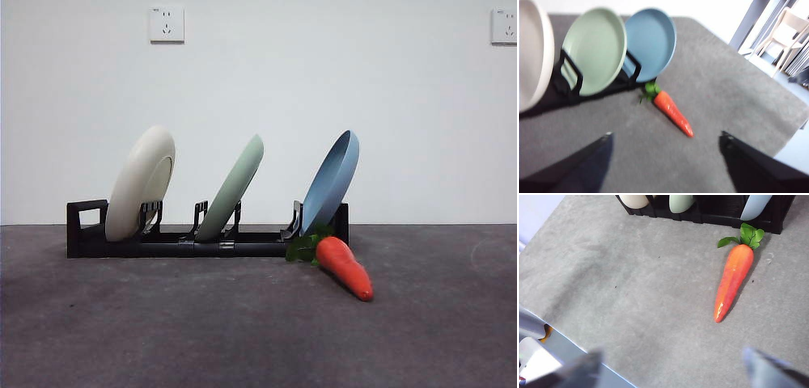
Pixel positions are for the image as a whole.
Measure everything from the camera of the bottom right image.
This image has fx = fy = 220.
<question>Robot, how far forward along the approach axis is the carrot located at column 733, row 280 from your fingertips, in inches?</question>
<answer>Something like 9.8 inches.</answer>
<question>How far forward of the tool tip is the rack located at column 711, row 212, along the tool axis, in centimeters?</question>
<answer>Looks like 39.8 centimeters.</answer>
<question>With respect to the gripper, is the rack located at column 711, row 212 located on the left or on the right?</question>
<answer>Should be right.</answer>
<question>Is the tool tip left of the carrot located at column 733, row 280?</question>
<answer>Yes.</answer>
